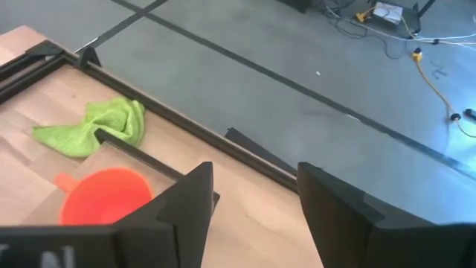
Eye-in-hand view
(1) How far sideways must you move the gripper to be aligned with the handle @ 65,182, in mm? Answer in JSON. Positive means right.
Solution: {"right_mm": -199}
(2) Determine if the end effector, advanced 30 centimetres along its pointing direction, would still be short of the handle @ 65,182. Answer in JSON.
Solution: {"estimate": false}
